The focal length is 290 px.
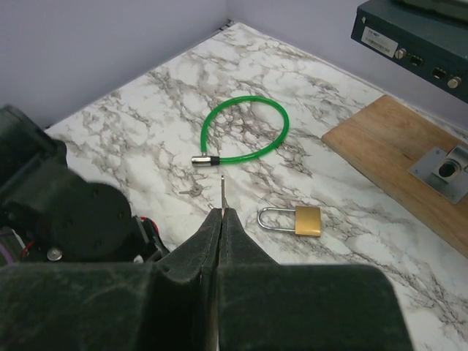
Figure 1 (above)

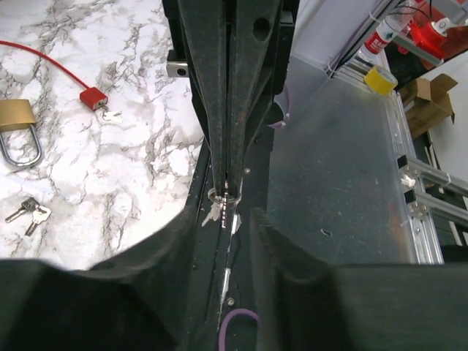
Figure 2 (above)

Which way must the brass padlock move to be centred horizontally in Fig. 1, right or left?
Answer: left
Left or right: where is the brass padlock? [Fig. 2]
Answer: left
